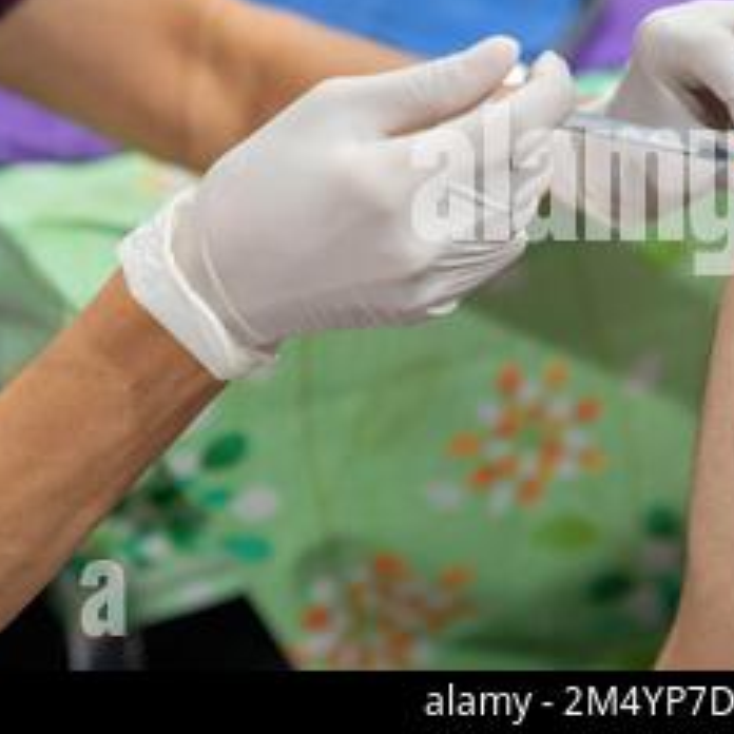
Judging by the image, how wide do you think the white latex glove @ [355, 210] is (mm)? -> 89
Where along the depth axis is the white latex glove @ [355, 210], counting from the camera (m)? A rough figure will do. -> 1.15
